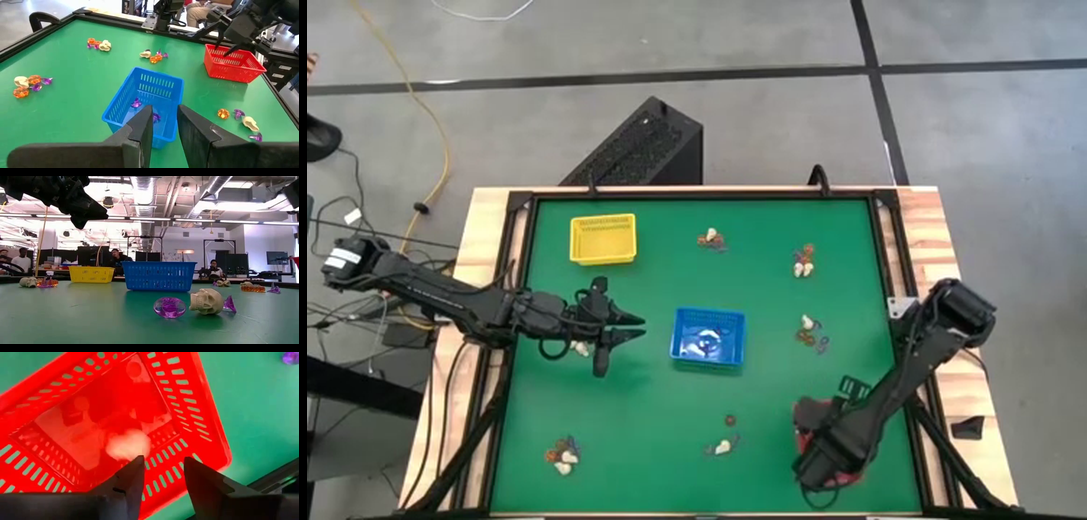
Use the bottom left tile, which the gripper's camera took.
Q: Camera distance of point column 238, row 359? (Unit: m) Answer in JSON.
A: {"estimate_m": 0.135}
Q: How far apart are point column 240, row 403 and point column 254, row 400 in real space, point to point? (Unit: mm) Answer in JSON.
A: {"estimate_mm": 15}
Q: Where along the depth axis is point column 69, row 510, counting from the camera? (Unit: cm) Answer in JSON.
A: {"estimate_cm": 3.5}
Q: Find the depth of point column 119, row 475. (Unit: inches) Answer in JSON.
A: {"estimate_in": 3.0}
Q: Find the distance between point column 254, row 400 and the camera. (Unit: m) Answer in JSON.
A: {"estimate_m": 0.156}
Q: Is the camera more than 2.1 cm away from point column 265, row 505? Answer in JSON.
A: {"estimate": true}
